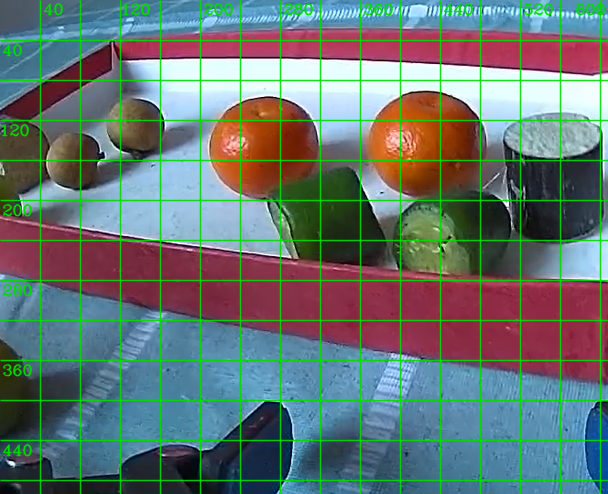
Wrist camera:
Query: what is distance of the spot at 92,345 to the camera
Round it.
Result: 23 centimeters
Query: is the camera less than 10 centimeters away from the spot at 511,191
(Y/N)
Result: N
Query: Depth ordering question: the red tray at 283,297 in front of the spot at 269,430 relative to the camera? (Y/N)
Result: N
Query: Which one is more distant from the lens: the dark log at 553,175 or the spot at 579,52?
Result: the spot at 579,52
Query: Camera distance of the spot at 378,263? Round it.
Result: 22 centimeters
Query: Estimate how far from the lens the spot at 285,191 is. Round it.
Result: 22 centimeters
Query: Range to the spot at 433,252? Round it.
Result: 20 centimeters
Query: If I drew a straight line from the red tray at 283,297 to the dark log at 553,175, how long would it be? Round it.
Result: 9 centimeters
